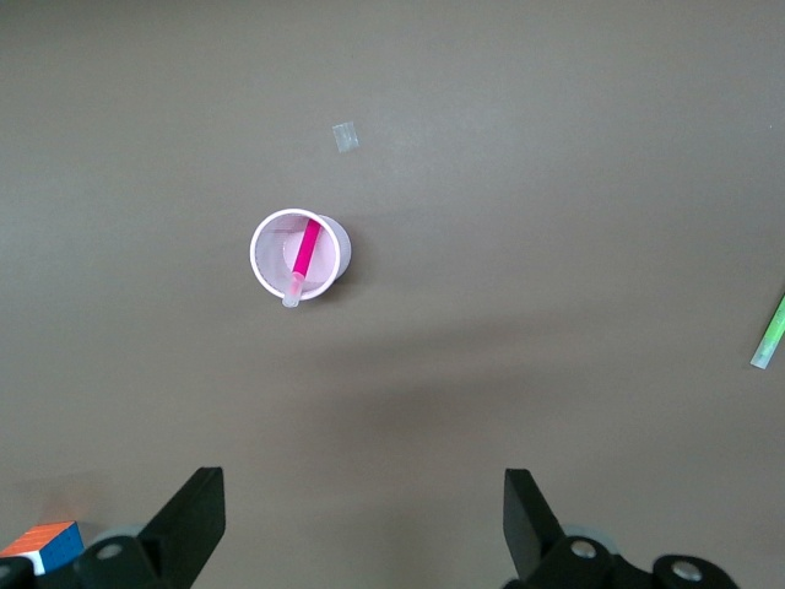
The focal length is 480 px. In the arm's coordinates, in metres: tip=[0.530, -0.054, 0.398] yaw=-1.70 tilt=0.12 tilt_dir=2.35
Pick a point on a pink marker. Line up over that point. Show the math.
Pink marker: at (292, 293)
Spot straight below the gripper: (412, 290)
Error right in the picture: about -0.112 m
Error up in the picture: about 0.016 m
Picture right, in the arm's axes = (cos(yaw), sin(yaw)) = (cos(-1.70), sin(-1.70)) = (-0.129, -0.992)
Picture up, in the arm's axes = (-sin(yaw), cos(yaw)) = (0.992, -0.129)
Move = error right * picture right + error up * picture up = -0.112 * (-0.129, -0.992) + 0.016 * (0.992, -0.129) = (0.030, 0.109) m
Target = tip + move = (0.530, -0.054) + (0.030, 0.109) = (0.560, 0.055) m
Distance to move = sqrt(0.030^2 + 0.109^2) = 0.113 m
Already lined up (within 0.02 m)? 0.113 >= 0.02, so no
